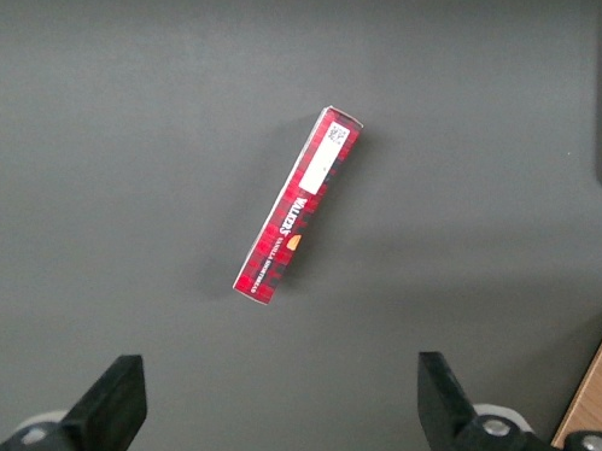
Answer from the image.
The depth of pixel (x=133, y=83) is 53.6 centimetres.
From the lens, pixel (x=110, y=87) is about 53.7 centimetres away.
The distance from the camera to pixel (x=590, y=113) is 53.4 centimetres.
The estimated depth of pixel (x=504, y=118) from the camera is 53.5 centimetres.
